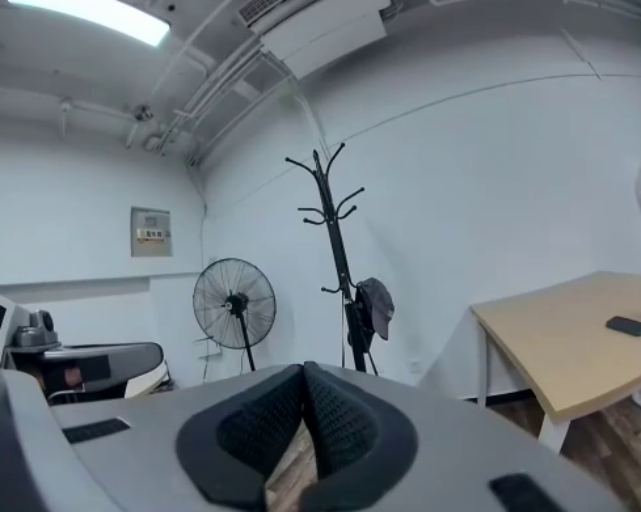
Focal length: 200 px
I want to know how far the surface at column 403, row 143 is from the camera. Maybe 1.33 metres.
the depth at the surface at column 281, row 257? Around 1.81 metres.
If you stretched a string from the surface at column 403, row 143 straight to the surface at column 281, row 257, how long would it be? 1.37 metres or so.
